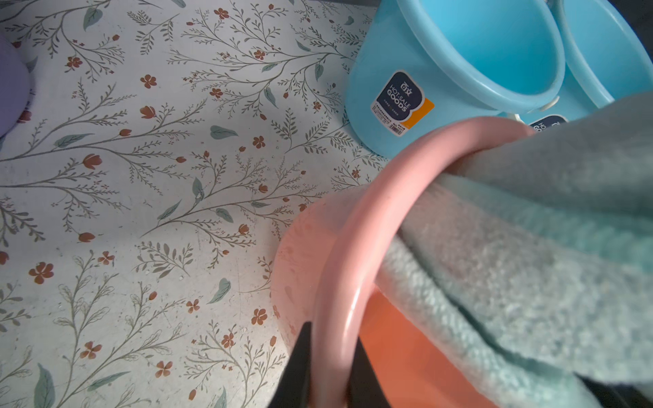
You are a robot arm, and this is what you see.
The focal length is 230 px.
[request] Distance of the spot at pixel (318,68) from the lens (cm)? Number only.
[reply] 36
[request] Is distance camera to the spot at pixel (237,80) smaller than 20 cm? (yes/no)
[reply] No.
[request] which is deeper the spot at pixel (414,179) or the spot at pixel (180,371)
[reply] spot at pixel (180,371)
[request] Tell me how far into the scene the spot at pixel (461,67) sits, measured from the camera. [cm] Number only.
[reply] 19
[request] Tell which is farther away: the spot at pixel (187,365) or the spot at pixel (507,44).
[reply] spot at pixel (507,44)
